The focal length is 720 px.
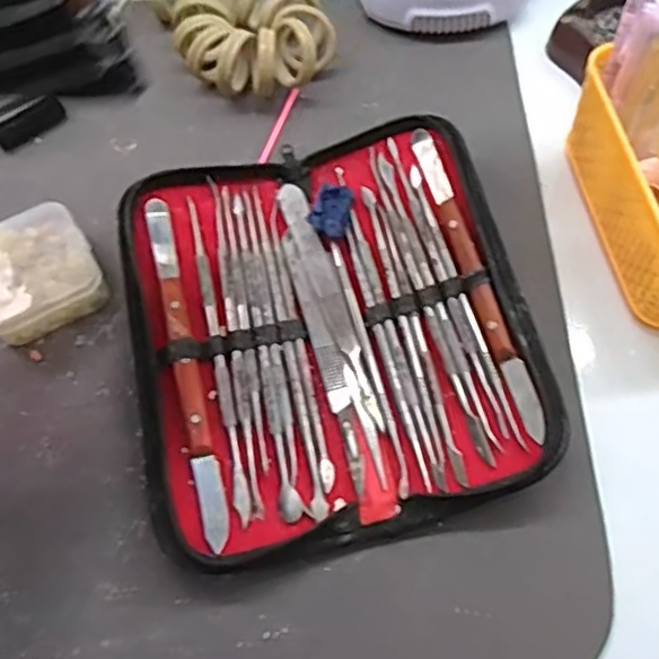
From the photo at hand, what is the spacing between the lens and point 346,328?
34.2cm

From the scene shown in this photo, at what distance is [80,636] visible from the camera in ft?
0.987

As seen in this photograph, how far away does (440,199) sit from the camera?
352mm

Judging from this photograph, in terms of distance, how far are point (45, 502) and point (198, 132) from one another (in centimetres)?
20.6

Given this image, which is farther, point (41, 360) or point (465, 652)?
point (41, 360)

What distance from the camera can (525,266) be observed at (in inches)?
14.06

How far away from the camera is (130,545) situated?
31.6 cm

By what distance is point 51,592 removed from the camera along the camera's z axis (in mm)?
310

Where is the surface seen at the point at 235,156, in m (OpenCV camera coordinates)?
(-0.049, -0.095, 0.403)

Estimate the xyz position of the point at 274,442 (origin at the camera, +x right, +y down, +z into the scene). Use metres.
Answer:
(-0.022, 0.049, 0.321)

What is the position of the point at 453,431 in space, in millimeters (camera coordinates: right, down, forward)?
(55, 44, 313)

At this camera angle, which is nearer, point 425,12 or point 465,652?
point 465,652

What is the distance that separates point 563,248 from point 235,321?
17.1 cm

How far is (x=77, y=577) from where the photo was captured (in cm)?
31.1

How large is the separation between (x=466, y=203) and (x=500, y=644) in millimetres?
198

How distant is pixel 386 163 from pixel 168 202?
110 mm

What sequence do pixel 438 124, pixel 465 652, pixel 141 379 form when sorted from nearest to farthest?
1. pixel 465 652
2. pixel 141 379
3. pixel 438 124

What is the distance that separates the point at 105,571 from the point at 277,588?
7.0cm

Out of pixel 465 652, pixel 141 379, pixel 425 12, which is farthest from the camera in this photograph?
pixel 425 12

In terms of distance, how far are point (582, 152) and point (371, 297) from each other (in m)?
0.133

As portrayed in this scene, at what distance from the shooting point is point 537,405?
30.2 cm

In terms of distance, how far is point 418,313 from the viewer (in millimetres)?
336

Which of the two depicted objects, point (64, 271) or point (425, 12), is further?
point (425, 12)
